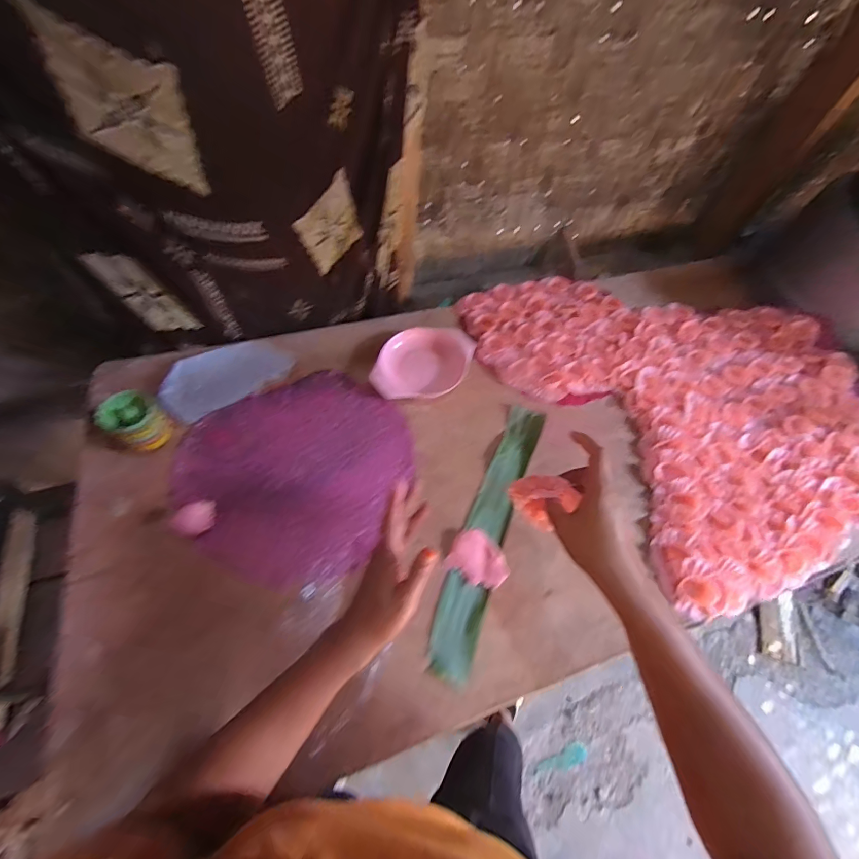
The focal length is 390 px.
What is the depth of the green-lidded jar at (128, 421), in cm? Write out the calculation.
Edge pixels: (108, 396), (160, 448)
Actual span ~ 10.5 cm
Span in the image = sqrt((160 - 108)**2 + (448 - 396)**2) = 74 px
Depth = focal length * actual span / span in the image = 390 * 10.5 / 74 = 55.3 cm
